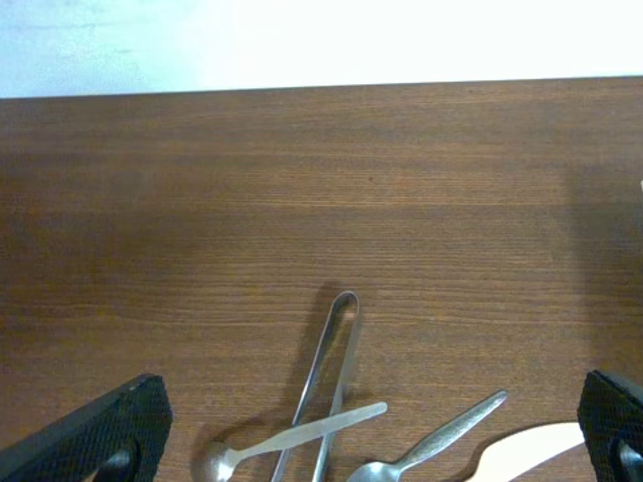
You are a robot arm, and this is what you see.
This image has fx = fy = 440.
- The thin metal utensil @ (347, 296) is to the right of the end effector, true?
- No
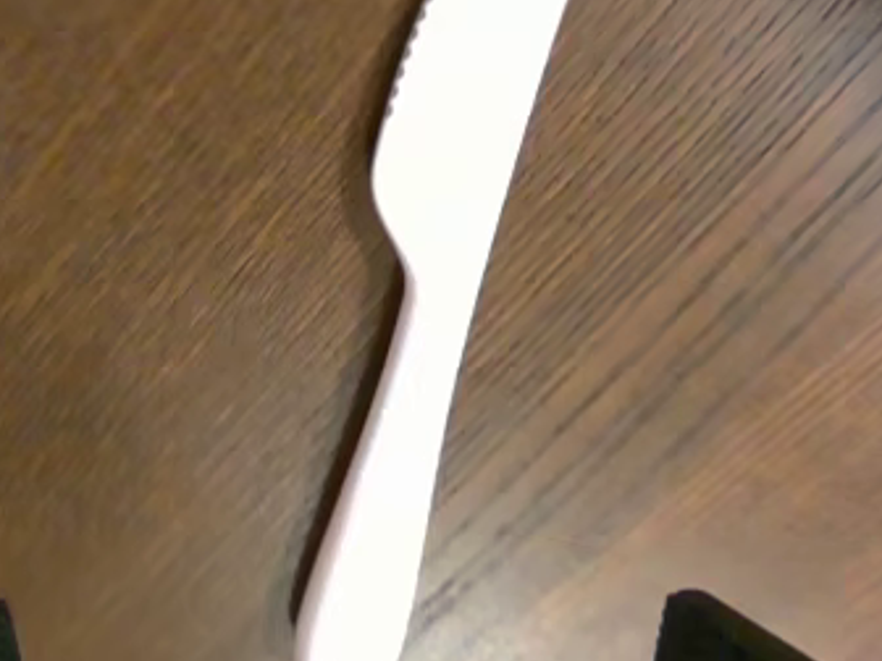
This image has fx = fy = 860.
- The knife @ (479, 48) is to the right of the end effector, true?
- Yes
